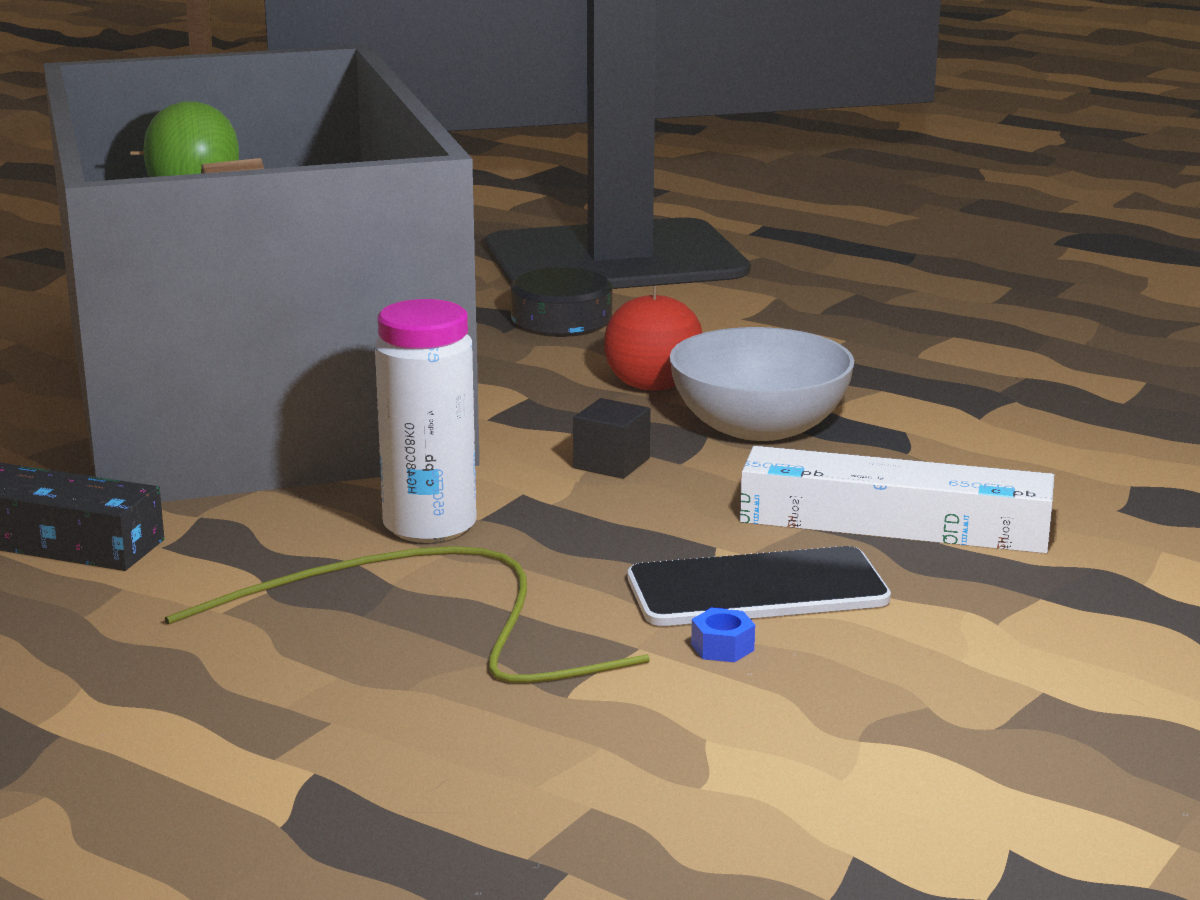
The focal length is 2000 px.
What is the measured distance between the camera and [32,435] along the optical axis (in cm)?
144.8

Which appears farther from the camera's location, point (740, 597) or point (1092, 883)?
point (740, 597)

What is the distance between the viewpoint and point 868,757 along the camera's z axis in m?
1.047

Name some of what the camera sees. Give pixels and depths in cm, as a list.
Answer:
- jar (426, 420): 124.4 cm
- cube (611, 438): 136.9 cm

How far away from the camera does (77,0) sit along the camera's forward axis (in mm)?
3015

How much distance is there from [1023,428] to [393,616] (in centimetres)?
52.4

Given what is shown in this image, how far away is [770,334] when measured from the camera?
150.4cm

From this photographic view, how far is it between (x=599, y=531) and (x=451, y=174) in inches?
10.00

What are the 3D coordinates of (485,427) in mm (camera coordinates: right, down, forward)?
(-84, -16, 1463)

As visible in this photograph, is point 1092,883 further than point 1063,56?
No

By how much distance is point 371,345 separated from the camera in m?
1.342

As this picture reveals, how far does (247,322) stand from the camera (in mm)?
1311

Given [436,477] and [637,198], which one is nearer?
[436,477]

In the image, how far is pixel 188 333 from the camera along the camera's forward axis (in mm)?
1302

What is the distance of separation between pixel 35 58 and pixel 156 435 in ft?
4.845

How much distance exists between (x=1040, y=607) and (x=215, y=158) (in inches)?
28.67

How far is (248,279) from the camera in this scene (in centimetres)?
130.0

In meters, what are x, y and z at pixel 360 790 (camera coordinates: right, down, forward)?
(-0.122, 0.173, 1.017)
